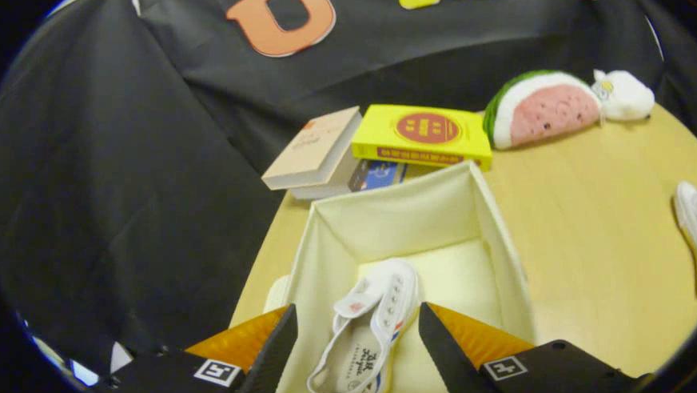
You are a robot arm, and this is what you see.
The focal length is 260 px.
The depth of the open storage box at column 507, row 248 is 17 centimeters.
The depth of the point at column 567, row 196 is 31 centimeters.
The depth of the point at column 401, row 119 is 51 centimeters.
